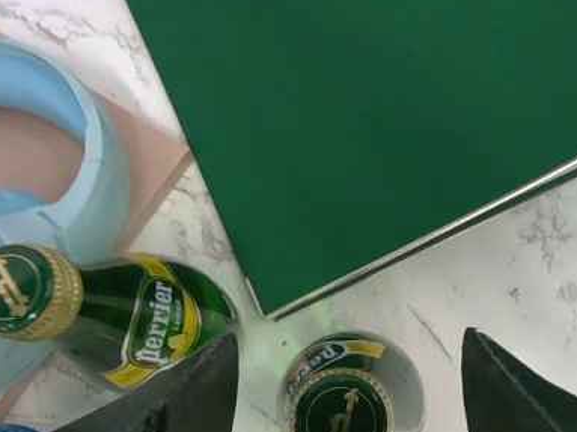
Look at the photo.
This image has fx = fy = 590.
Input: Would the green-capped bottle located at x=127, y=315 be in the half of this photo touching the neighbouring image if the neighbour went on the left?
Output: yes
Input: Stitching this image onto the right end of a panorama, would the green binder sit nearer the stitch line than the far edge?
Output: no
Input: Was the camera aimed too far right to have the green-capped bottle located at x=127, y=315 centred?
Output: yes
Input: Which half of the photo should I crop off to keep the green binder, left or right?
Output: left
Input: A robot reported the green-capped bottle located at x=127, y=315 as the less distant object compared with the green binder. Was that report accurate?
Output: yes
